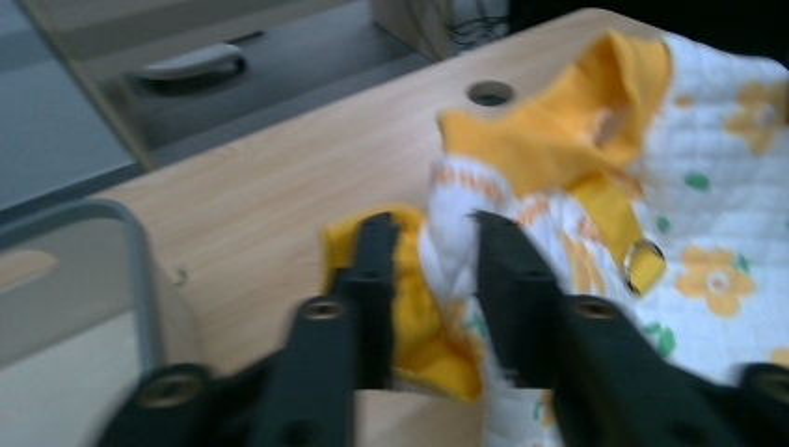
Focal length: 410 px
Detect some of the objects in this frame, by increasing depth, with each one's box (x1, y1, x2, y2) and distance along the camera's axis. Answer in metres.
yellow cloth: [324, 34, 670, 400]; 0.171 m
clear plastic bin: [0, 199, 199, 447]; 0.256 m

